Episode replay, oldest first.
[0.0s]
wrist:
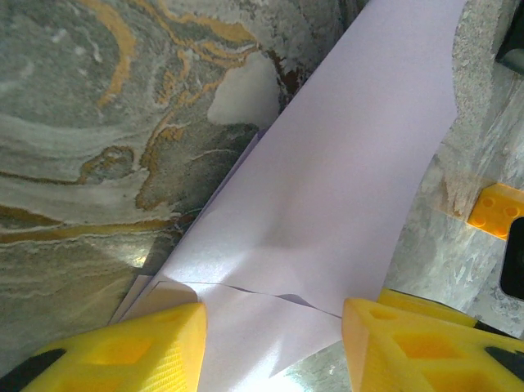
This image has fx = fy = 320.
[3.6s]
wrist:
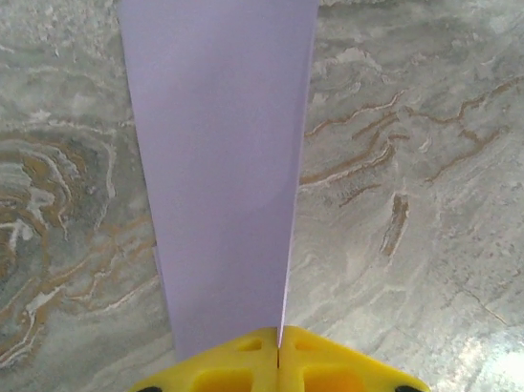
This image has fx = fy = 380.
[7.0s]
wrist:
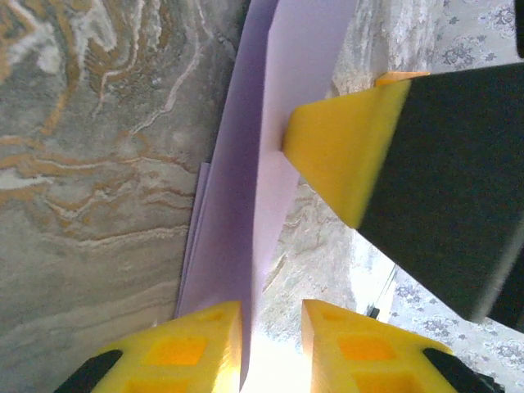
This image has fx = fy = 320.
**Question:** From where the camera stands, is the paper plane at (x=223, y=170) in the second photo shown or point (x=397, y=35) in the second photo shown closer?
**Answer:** the paper plane at (x=223, y=170) in the second photo shown

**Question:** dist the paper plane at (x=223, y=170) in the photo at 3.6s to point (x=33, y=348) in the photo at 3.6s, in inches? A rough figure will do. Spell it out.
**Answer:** three inches

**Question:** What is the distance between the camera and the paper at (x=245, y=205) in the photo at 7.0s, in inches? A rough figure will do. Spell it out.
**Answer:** four inches

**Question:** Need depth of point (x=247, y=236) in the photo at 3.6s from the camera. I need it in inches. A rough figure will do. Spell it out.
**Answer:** five inches

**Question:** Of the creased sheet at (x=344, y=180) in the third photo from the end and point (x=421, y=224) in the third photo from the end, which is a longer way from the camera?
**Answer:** point (x=421, y=224) in the third photo from the end

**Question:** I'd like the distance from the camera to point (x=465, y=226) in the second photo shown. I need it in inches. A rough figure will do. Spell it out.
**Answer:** five inches

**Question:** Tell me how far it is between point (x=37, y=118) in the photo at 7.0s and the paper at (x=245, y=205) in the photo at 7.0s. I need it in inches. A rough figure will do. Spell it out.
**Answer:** three inches

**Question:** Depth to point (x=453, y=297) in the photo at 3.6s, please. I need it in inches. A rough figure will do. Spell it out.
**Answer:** five inches

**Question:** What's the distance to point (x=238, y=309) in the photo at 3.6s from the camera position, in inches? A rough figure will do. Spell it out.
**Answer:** five inches

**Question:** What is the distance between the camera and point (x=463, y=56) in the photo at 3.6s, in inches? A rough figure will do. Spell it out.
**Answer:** six inches

